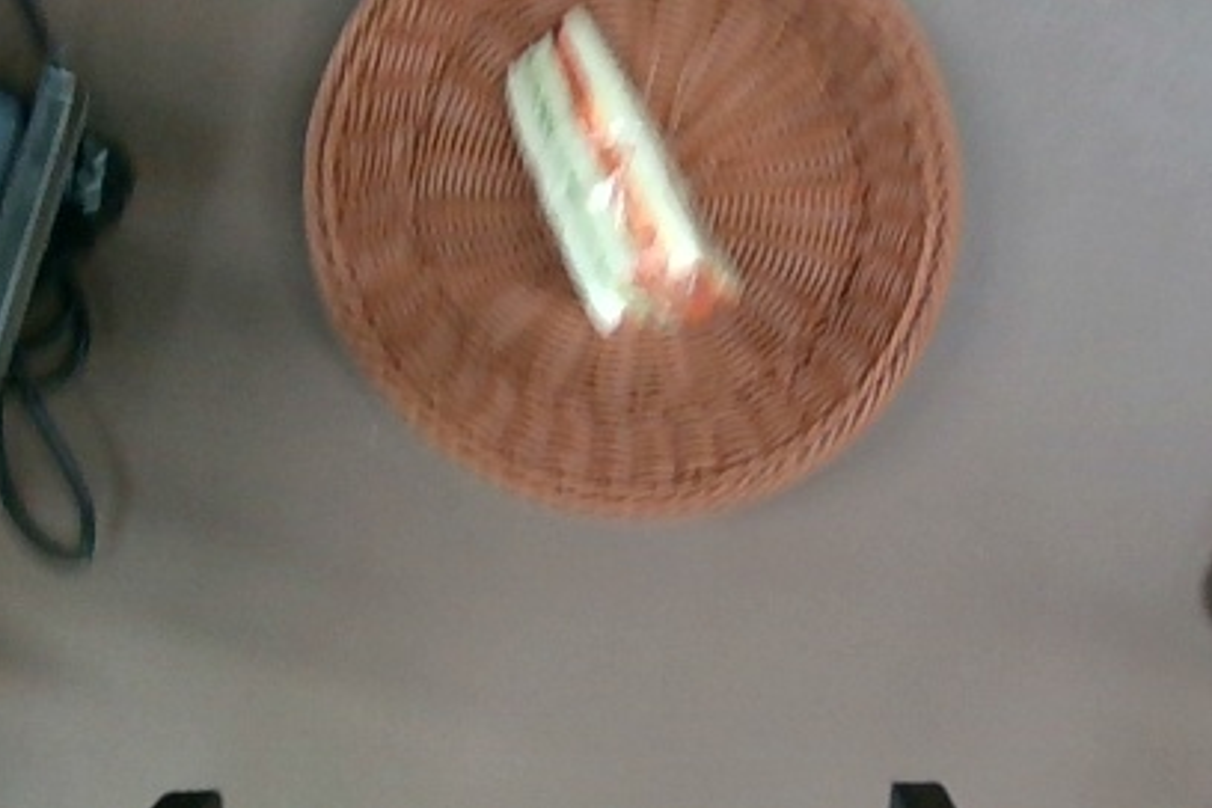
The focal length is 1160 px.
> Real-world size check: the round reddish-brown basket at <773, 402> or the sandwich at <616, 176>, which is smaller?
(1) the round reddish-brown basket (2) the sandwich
2
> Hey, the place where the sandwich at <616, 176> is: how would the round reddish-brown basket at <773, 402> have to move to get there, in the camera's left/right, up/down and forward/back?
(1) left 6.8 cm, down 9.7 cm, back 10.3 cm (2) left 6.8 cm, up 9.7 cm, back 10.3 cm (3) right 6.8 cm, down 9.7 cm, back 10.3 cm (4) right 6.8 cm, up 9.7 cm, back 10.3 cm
2
